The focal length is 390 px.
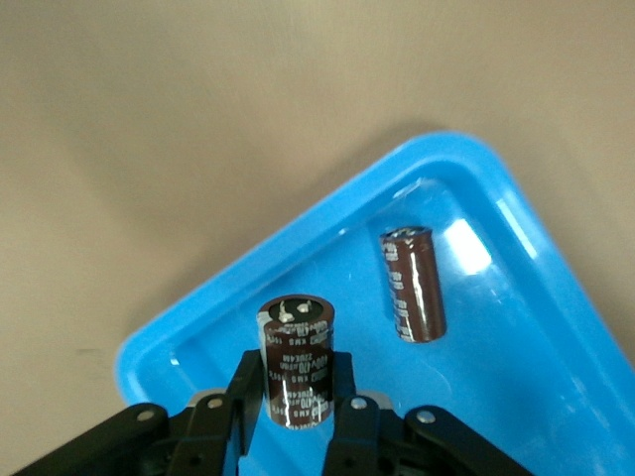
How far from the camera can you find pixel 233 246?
9.69 inches

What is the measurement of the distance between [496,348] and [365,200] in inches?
5.06

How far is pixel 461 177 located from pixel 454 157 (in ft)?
0.056

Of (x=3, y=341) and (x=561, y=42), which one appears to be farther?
(x=3, y=341)

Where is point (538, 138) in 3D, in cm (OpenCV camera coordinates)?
(12.1, -5.8, 21.2)

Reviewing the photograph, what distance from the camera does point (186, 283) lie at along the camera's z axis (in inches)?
10.06

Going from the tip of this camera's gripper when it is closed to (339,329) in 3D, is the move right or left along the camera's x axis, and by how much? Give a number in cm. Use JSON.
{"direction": "right", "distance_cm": 2.3}

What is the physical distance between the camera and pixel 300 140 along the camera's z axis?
0.227m

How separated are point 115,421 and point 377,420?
7.4 cm

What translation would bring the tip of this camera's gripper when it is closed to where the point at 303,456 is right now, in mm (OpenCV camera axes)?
(-2, 91, 108)

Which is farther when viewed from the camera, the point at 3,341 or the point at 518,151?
the point at 3,341

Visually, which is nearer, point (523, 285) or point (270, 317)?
point (270, 317)

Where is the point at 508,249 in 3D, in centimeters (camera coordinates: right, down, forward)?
(10.3, 0.4, 21.1)

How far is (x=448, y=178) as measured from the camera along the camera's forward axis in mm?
212

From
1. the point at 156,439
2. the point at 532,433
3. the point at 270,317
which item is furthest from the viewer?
the point at 532,433

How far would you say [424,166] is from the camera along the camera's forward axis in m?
0.192

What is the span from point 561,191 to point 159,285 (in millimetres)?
255

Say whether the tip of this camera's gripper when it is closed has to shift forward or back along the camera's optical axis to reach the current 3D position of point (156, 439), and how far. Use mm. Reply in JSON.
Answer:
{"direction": "back", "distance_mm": 58}

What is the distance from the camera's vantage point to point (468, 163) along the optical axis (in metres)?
0.189

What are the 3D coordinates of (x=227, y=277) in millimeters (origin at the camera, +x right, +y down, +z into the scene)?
(-52, 20, 215)

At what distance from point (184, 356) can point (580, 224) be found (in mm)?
262

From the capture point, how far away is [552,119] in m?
0.209

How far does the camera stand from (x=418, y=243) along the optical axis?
0.202 m

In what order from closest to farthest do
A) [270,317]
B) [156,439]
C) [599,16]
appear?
[156,439]
[270,317]
[599,16]

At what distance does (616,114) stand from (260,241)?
21.2cm

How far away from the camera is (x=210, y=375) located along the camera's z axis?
265 millimetres

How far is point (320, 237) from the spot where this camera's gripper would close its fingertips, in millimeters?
79
